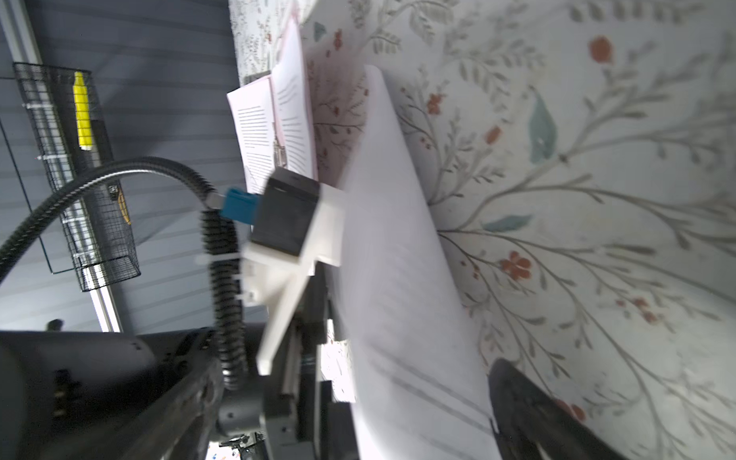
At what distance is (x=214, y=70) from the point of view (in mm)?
644

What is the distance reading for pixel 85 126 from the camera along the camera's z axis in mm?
436

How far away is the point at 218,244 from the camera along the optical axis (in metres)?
0.122

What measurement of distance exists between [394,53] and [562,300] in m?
0.183

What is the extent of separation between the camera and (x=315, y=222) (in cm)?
11.8

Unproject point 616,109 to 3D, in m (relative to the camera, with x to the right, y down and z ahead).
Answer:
(0.096, -0.044, 0.106)

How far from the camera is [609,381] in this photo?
0.126 meters

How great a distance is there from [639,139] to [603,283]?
56 millimetres

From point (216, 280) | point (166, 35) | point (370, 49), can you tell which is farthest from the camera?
point (166, 35)

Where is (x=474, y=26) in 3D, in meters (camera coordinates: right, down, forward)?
(0.057, -0.104, 0.144)

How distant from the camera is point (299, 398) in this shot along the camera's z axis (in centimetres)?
13.7

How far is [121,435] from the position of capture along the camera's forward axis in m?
0.060

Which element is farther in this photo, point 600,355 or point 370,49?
point 370,49

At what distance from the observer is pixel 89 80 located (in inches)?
16.97

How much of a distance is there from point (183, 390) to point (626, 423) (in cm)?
17.7

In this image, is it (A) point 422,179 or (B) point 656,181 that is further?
(A) point 422,179

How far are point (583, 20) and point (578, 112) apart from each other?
0.033 m

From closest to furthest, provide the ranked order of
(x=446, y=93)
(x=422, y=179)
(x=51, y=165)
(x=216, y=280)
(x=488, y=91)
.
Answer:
(x=216, y=280)
(x=488, y=91)
(x=446, y=93)
(x=422, y=179)
(x=51, y=165)

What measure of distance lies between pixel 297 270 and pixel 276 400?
53mm

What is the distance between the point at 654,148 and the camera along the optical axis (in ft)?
0.328

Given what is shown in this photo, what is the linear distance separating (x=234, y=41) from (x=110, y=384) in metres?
0.713

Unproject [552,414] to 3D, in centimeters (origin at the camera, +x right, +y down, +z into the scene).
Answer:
(4.7, 4.5, 7.2)

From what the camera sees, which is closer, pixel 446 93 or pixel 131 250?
pixel 446 93
